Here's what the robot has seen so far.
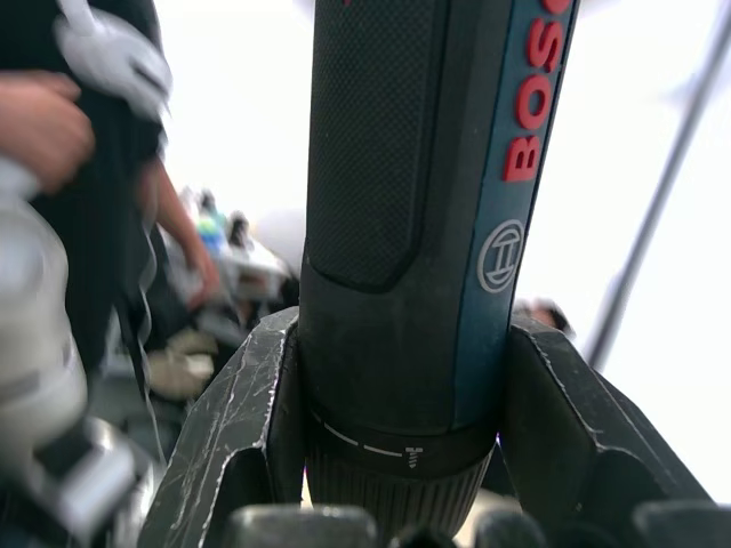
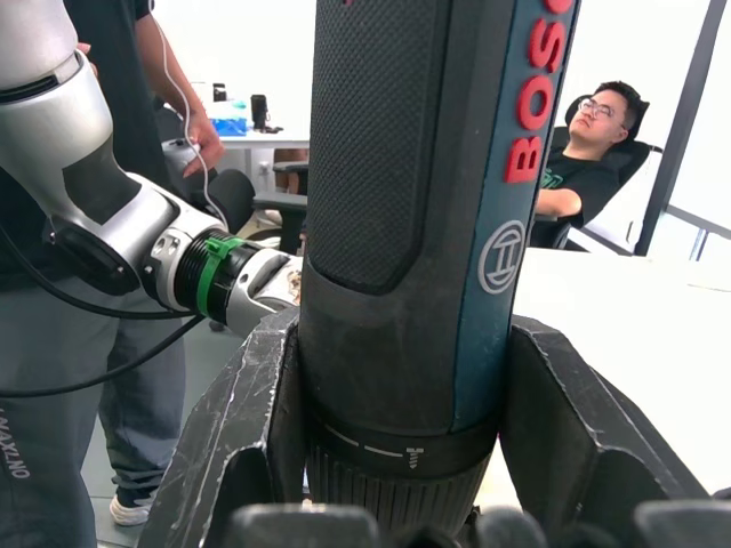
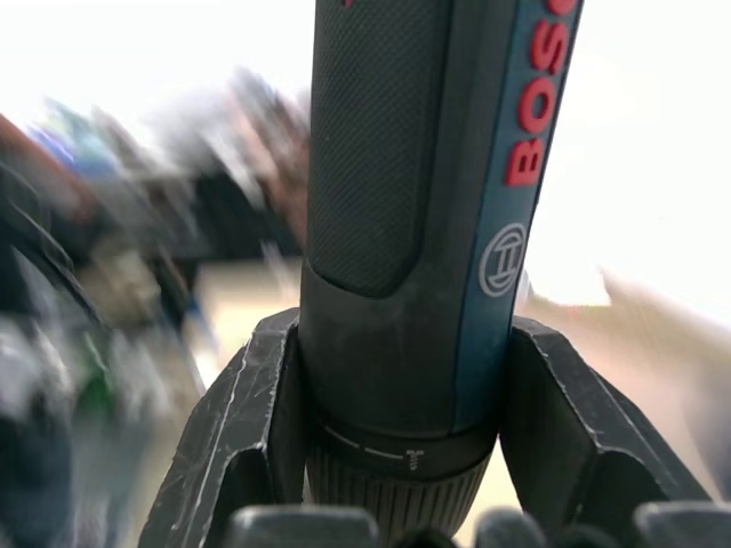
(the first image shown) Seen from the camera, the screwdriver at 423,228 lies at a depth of 6.0 cm.
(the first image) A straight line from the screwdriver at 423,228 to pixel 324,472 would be 5.2 cm long.
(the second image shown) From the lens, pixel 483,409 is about 7.6 cm away.
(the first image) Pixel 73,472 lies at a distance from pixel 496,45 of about 31.6 cm.
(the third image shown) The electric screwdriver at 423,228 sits 5.8 cm from the camera.
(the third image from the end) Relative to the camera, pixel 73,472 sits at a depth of 26.1 cm.
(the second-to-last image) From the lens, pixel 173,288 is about 27.6 cm away.
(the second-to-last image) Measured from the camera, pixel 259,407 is 6.2 cm away.
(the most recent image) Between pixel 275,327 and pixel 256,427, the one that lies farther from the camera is pixel 275,327.
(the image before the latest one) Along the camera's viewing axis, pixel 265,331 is 8.1 cm out.
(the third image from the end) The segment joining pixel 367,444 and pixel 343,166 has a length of 4.5 cm.
